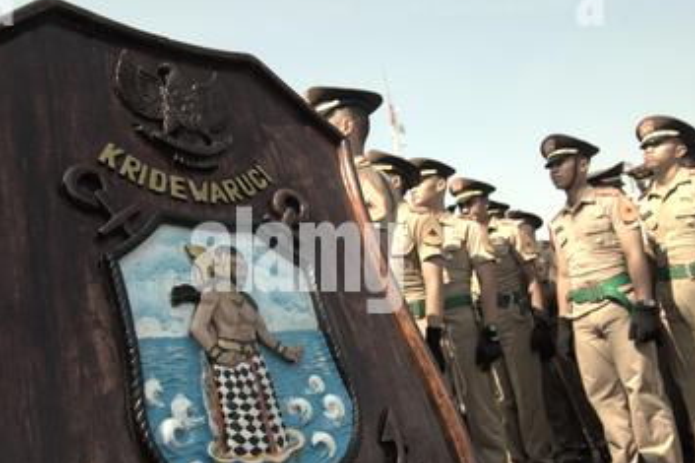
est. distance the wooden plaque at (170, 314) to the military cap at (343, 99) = 1.7 metres
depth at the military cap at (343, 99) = 3.4 metres
